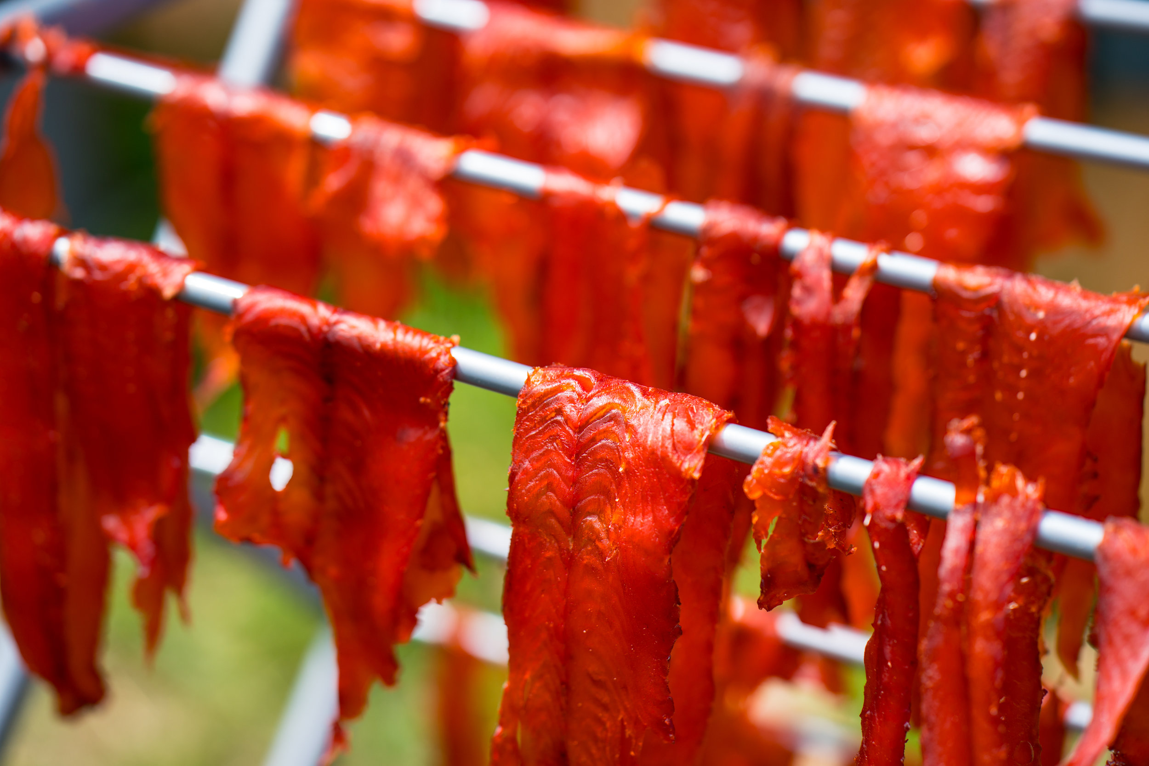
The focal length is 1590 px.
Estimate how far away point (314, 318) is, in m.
0.510
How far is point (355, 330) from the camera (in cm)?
50.8
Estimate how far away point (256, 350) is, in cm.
51.9
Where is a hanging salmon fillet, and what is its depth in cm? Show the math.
Location: (347, 470)
Edges: (309, 301), (392, 680)
Apparent size = √((392 - 309)² + (680 - 301)²) = 388 px
Physical size ≈ 13.0 cm
Distance = focal length · physical size / apparent size = 1590 · 13.0 / 388 = 53.3 cm
